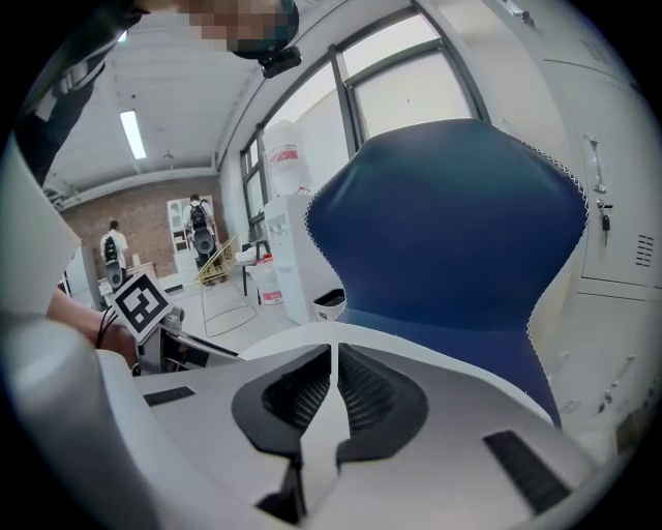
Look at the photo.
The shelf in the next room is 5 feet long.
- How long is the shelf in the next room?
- 5 feet
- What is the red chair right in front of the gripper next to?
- The chair is blue, beside white lockers.
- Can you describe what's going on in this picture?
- A gripper with black jaws is in front of a blue seat in a bright room with lockers, a water dispenser and people wearing backpacks in the background.
- which of the spot at 230,138 and the spot at 340,228 does the camera see from farther away
- It's the spot at 230,138.
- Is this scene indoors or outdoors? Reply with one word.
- Indoors
- the spot at 264,128 further than 63 inches from cam
Yes or no?
- yes
- Depth to the dark blue chair seen at 446,238, please.
- Depth: 8.0 inches.
